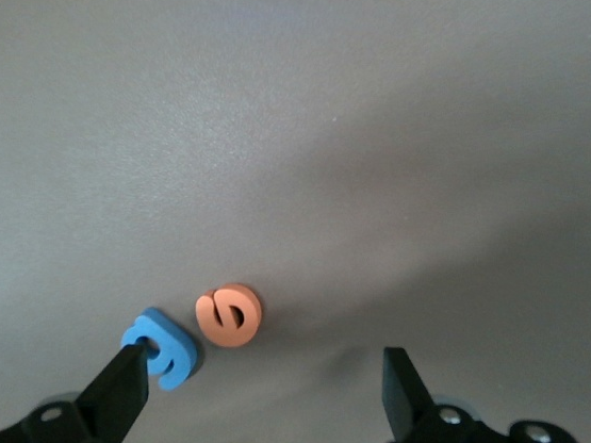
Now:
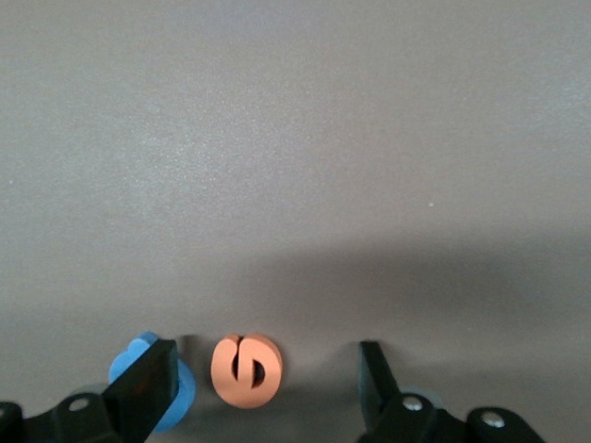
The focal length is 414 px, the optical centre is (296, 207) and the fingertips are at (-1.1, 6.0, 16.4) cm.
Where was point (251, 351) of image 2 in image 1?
[226, 300]
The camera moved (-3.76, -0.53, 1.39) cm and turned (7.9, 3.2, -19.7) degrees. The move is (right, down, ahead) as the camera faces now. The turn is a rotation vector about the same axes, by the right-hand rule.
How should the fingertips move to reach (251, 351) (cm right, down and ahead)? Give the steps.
Match in image 1: (226, 300)
Lens distortion: small
With the camera's turn undone = (226, 300) rotated by (-7.9, -3.2, 19.7) degrees = (160, 328)
Disparity in x = 160 - 251 = -91 px
Pixels from centre = 160 - 296 = -136 px
Depth = (focal length · move right - pixels from centre · move ahead) / disparity = (414 · (-3.76) - (-136) · 1.39) / (-91) = (-1556.64 - (-189.04)) / (-91) = -1367.6 / (-91) = 15.0 cm
Right of the camera = (x - centre x) · depth / focal length = (251 - 296) · 15.0 / 414 = -1.6 cm
Down from the camera = (y - centre y) · depth / focal length = (351 - 207) · 15.0 / 414 = 5.2 cm
From the fingertips = (right, down, depth) - fingertips = (-1.6, 5.2, 15.0) - (-1.1, 6.0, 16.4) = (-0.5, -0.8, -1.4) cm
Between the fingers? yes
